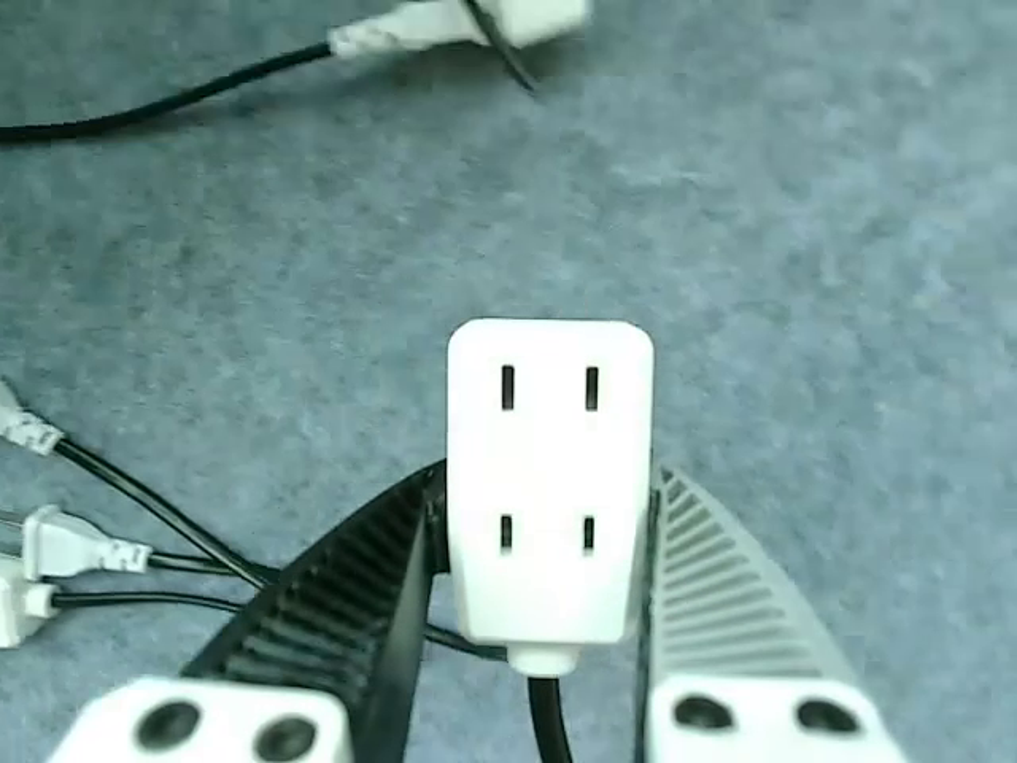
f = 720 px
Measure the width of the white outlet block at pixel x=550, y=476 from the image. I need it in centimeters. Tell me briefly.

The white outlet block at pixel x=550, y=476 measures 3.3 cm across.

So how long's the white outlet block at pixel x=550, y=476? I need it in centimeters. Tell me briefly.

The estimated length of the white outlet block at pixel x=550, y=476 is 6.2 cm.

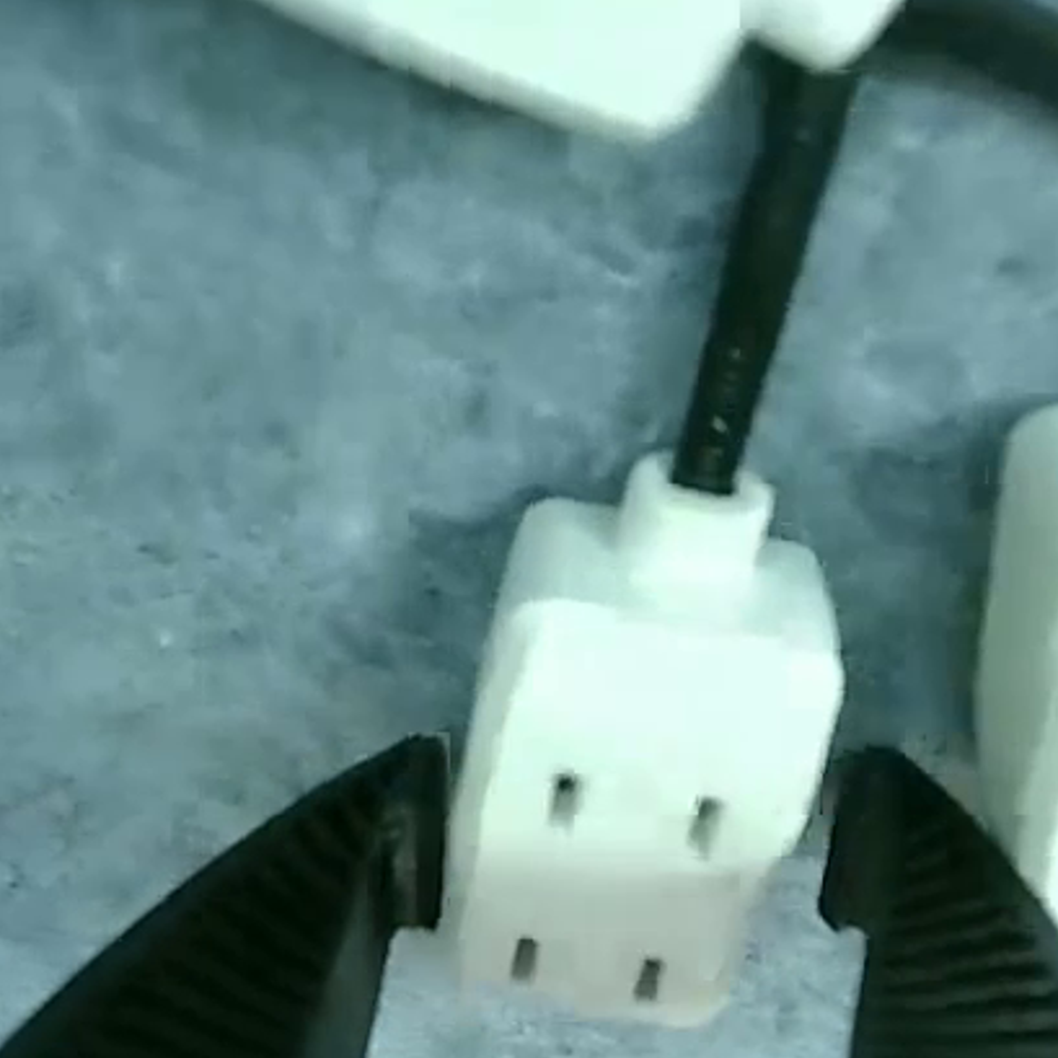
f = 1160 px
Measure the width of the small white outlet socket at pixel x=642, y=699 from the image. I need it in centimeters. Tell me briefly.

The small white outlet socket at pixel x=642, y=699 measures 3.4 cm across.

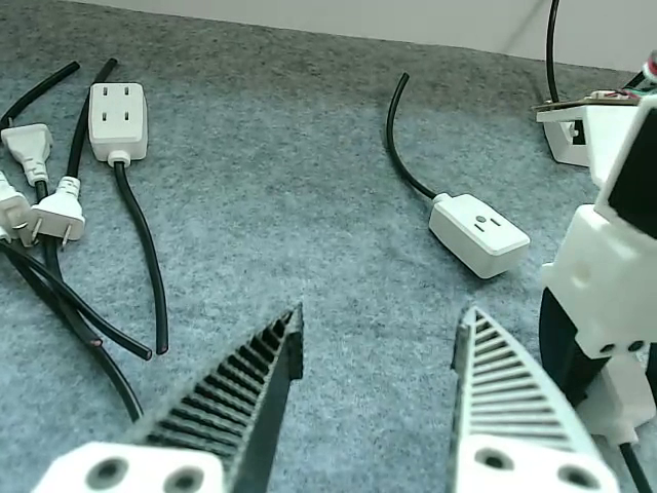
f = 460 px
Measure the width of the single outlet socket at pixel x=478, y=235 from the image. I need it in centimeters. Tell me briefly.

The single outlet socket at pixel x=478, y=235 measures 3.3 cm across.

